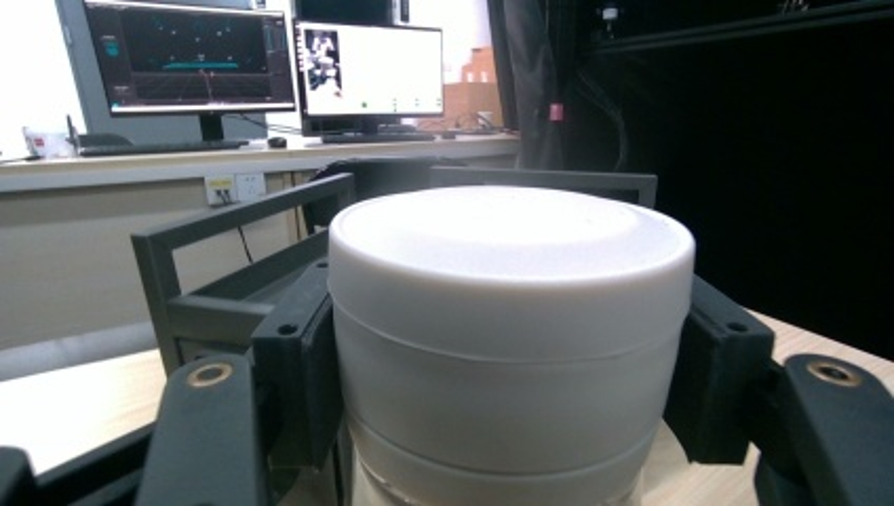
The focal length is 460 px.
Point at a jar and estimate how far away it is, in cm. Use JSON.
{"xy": [511, 317], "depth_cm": 5.8}
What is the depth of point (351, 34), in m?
1.765
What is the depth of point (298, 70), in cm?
172.9
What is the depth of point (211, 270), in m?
1.466
